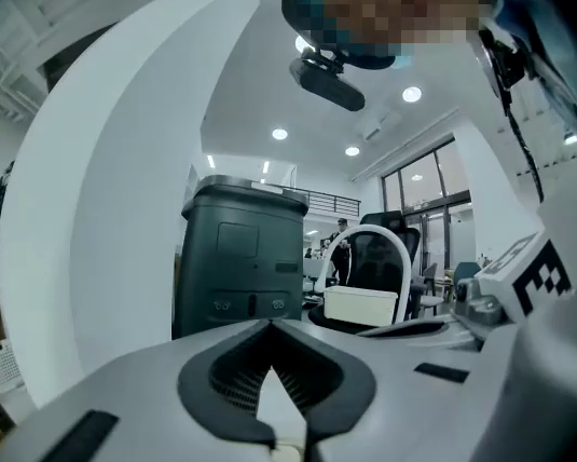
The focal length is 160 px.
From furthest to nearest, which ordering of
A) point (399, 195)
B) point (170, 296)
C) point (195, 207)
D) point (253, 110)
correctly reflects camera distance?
point (399, 195) → point (253, 110) → point (195, 207) → point (170, 296)

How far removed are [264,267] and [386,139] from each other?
650.1cm

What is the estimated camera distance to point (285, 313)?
0.633 metres

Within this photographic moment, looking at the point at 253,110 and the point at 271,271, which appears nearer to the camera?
the point at 271,271

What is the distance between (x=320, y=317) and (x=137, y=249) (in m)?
0.825

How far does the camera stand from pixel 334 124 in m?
4.699

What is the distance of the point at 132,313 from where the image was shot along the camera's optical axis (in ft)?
0.448

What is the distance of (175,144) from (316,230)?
6.322 meters

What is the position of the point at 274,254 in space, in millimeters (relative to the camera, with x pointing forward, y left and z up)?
(638, 55, -92)

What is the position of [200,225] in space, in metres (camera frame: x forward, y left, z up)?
(0.541, 0.321, 0.025)

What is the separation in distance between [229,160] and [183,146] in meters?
6.525

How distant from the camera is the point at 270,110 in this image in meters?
4.273

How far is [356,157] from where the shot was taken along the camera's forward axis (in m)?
5.972

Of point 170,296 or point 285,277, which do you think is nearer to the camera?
point 170,296

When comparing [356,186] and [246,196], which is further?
[356,186]

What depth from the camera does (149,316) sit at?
0.178 m

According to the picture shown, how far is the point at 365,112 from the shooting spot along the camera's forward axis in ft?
13.543

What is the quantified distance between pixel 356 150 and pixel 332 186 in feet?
5.477

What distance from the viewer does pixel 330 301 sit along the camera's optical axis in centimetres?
75.1

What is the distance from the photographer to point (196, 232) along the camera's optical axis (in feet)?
1.753

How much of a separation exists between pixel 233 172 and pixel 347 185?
4762mm

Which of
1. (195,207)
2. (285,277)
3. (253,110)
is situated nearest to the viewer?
(195,207)

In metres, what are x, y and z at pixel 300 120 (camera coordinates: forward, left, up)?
(4.621, -0.434, 3.464)
